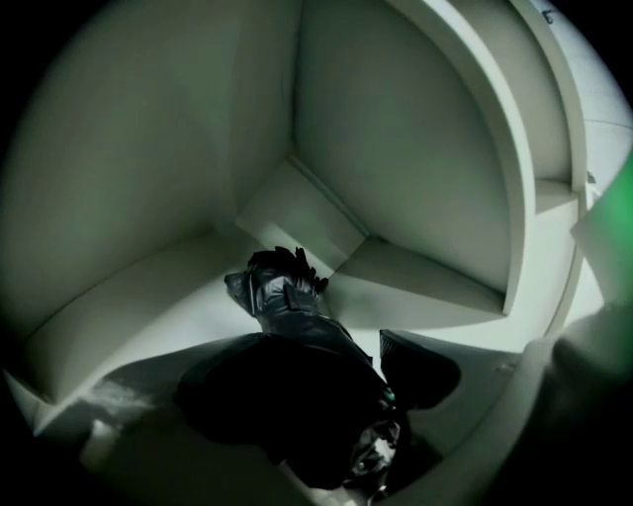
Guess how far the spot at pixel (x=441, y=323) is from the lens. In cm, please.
14.1cm.
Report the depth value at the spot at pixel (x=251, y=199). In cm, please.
30.4cm.
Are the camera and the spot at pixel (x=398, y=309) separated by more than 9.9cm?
Yes.
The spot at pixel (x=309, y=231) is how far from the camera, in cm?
36.1cm.
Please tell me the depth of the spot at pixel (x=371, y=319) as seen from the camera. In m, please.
0.228m.
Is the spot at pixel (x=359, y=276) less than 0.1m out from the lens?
No.
